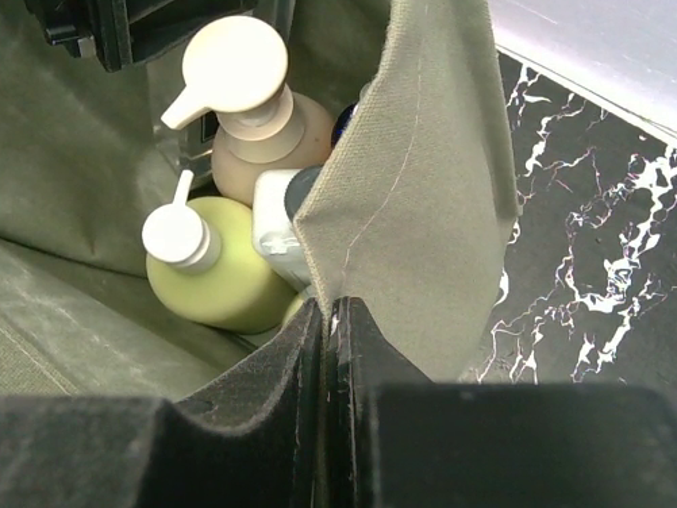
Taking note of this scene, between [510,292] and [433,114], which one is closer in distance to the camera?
[433,114]

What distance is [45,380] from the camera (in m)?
0.155

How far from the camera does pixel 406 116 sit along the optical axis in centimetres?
14.3

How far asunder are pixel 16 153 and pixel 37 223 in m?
0.035

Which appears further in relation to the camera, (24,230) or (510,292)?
(510,292)

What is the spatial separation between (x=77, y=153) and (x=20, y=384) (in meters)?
0.167

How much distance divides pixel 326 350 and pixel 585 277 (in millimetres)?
352

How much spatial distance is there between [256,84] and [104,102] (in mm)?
100

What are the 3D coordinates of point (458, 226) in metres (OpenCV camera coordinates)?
(0.042, -0.010, 0.185)

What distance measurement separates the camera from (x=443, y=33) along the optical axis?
6.06 inches

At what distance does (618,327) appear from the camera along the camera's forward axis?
400 millimetres

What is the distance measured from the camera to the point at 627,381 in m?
0.390

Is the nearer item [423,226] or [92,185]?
[423,226]

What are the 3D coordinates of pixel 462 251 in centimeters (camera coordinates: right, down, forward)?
(4.6, -0.1, 19.3)

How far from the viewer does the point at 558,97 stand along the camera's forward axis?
0.446 m

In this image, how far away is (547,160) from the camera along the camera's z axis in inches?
17.09

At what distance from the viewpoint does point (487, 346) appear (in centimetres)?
40.5

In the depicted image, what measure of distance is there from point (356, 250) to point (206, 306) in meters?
0.185

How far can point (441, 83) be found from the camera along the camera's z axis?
0.511 ft

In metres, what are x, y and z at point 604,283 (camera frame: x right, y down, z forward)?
(0.209, 0.023, 0.408)

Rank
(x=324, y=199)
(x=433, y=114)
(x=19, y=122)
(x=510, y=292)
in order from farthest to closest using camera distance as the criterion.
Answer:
(x=510, y=292) → (x=19, y=122) → (x=433, y=114) → (x=324, y=199)

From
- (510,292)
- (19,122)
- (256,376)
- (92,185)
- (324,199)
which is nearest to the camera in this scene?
(256,376)

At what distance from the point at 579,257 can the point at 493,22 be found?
0.218 metres
